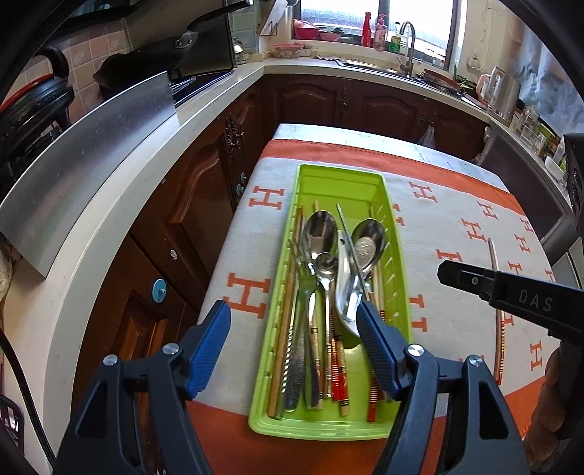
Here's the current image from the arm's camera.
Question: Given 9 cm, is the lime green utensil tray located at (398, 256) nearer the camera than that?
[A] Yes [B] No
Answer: B

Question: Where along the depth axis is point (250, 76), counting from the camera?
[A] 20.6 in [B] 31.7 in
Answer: A

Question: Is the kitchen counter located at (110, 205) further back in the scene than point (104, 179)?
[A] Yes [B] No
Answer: B

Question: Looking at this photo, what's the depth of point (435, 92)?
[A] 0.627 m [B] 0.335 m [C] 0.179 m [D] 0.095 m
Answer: A

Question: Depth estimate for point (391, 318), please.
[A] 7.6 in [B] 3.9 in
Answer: A

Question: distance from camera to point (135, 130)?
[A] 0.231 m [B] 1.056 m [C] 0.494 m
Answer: A

